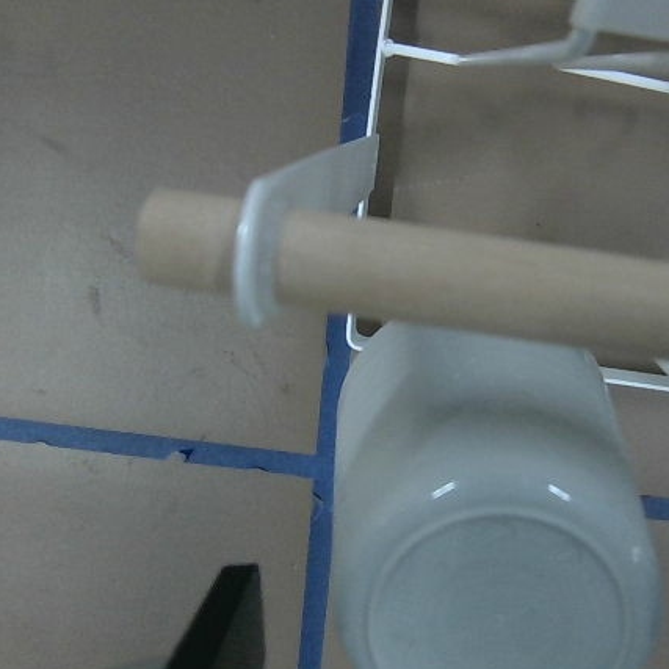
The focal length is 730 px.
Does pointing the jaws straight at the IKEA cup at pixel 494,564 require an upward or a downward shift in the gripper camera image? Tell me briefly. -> Up, in the camera frame.
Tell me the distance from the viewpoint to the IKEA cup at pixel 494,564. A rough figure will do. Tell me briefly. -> Depth: 0.12 metres.
